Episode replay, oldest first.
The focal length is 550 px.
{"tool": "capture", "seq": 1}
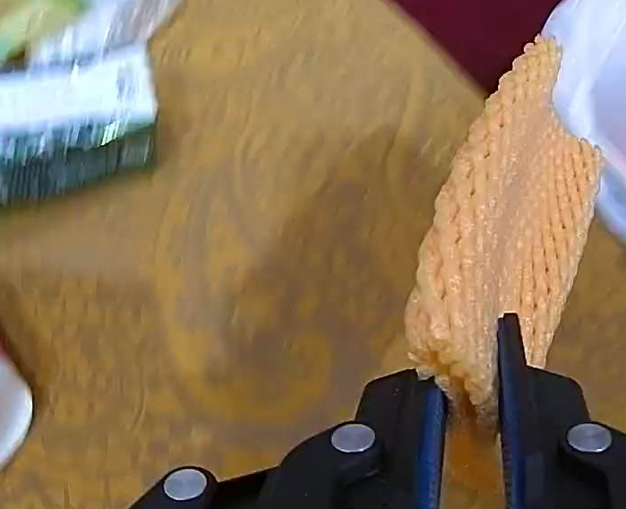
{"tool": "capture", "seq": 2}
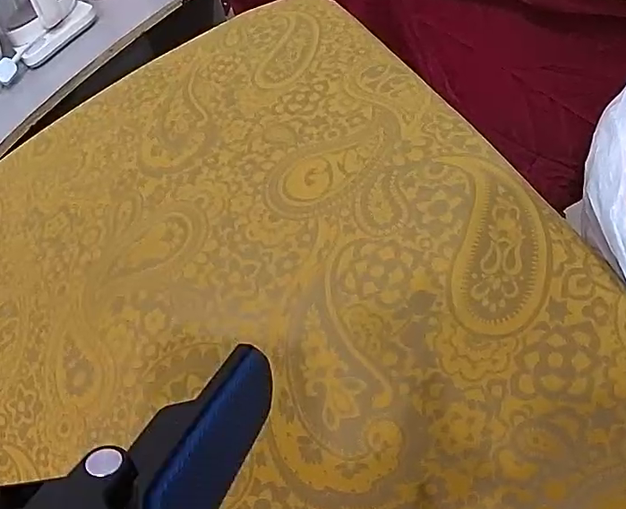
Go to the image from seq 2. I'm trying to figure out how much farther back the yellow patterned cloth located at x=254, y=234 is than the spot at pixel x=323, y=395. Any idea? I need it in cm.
8.1
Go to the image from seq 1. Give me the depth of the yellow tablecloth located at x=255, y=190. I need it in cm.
26.0
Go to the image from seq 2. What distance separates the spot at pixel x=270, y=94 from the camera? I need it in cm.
46.1
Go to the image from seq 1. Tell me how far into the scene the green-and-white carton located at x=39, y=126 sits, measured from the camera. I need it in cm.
22.0
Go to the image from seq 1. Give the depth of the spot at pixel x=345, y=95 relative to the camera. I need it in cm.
28.8
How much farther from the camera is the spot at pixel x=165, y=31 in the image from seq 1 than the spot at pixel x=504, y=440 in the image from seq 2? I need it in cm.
8.0
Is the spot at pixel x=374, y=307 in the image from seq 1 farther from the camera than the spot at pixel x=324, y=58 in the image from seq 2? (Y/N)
N.
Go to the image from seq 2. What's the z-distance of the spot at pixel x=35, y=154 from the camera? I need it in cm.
53.6
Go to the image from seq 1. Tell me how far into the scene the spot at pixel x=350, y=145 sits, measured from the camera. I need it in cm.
27.0
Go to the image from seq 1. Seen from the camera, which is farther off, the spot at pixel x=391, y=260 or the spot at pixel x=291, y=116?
spot at pixel x=291, y=116
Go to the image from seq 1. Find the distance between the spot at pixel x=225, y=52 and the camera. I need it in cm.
31.1
